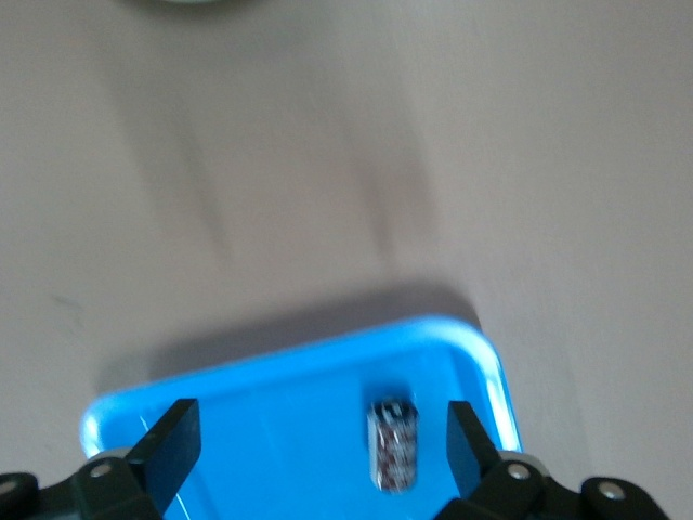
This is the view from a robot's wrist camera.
<question>Can you tell how far the spot at pixel (x=627, y=451) is from the camera?</question>
<answer>Approximately 25.7 centimetres</answer>
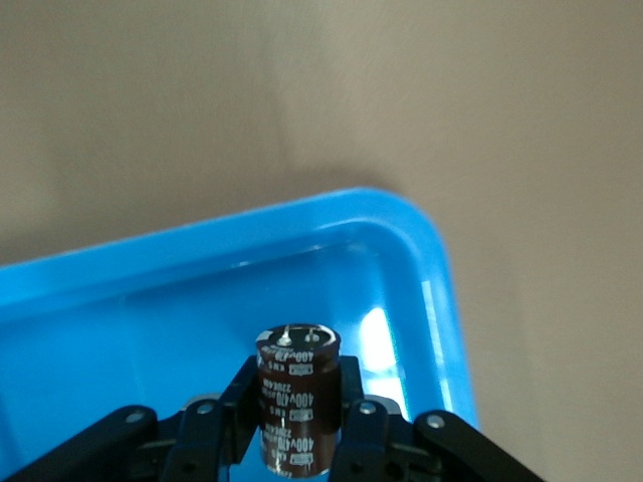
<question>Can you tell how far the spot at pixel (x=590, y=196) is from the camera?</question>
<answer>Approximately 18.9 centimetres</answer>
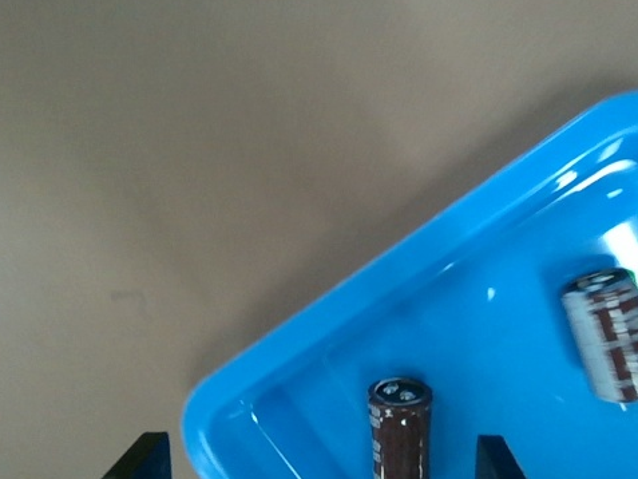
<question>Can you tell how far the spot at pixel (x=566, y=158) is from the camera?</question>
<answer>Approximately 17.5 centimetres</answer>
